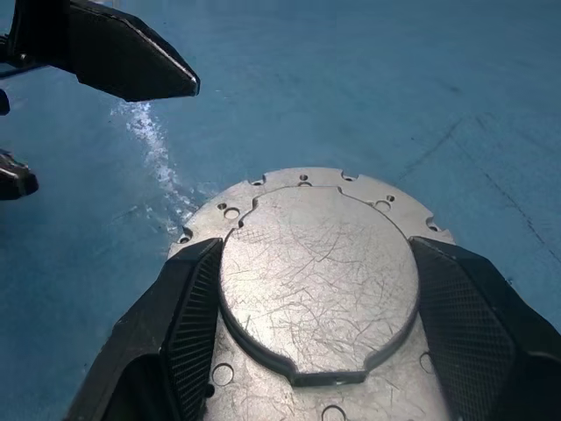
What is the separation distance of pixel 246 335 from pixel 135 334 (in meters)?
0.028

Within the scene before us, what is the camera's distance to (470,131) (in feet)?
0.624

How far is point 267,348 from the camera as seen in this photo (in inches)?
3.12

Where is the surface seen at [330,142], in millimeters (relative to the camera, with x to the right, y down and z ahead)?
(28, -37, 186)

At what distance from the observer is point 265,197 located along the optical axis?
4.54 inches

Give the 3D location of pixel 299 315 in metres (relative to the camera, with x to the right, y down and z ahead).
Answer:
(0.005, 0.026, 0.085)

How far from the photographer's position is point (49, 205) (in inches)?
6.22

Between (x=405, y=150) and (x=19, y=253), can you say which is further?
(x=405, y=150)

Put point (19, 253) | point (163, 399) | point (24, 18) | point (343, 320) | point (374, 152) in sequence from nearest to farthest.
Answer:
point (163, 399) < point (343, 320) < point (24, 18) < point (19, 253) < point (374, 152)

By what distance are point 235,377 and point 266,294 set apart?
0.021m

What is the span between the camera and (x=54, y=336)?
118 mm

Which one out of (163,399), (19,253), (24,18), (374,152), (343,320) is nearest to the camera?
(163,399)

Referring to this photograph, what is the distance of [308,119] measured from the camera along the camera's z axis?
19.8 cm

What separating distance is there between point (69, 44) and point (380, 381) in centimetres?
13.6

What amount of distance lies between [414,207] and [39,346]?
0.139 metres

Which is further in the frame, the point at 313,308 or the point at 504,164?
the point at 504,164

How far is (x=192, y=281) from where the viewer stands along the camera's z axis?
7.9 cm

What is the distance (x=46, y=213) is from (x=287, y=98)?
0.477 ft

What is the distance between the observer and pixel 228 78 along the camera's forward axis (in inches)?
8.96

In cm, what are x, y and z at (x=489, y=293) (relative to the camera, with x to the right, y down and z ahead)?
(4.3, 1.7, 7.0)

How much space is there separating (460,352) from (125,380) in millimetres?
67

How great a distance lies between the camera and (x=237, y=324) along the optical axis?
0.084 m
